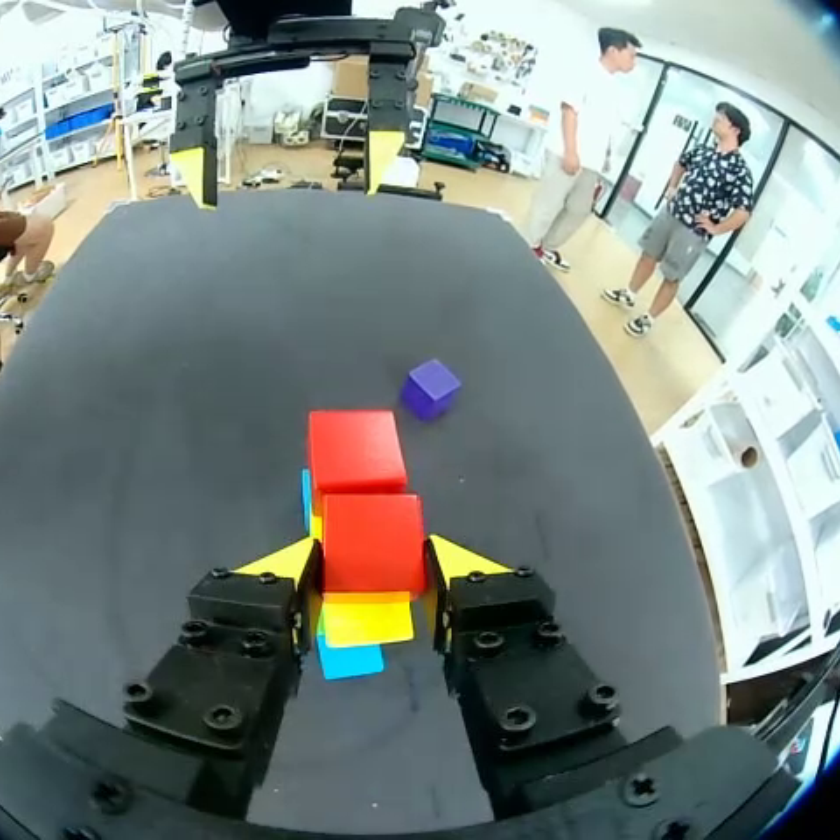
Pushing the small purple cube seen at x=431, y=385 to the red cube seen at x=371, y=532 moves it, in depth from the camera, closer
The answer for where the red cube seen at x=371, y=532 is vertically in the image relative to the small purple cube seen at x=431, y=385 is down.
